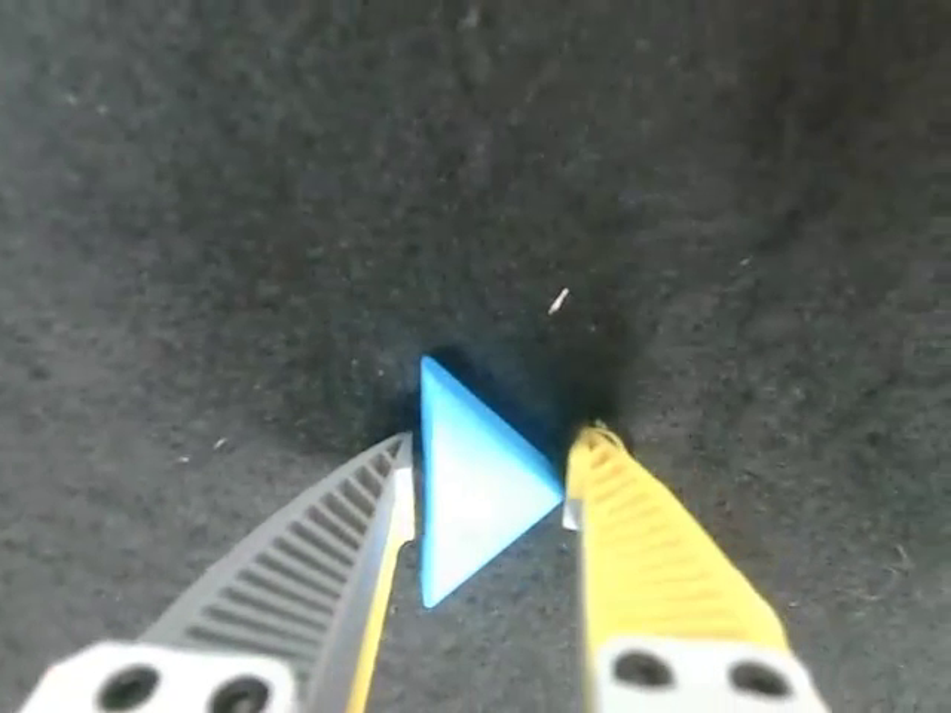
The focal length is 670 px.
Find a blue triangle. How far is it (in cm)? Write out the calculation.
Position in the image: (491, 486)
Opposite edges: (424, 482), (559, 482)
Apparent size = 559 − 424 = 135 px
Real size ≈ 2.2 cm
Distance = focal length × real size ÷ apparent size = 670 × 2.2 ÷ 135 = 10.9 cm
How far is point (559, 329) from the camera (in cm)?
10.7
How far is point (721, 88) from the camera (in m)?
0.09
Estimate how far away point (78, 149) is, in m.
0.09
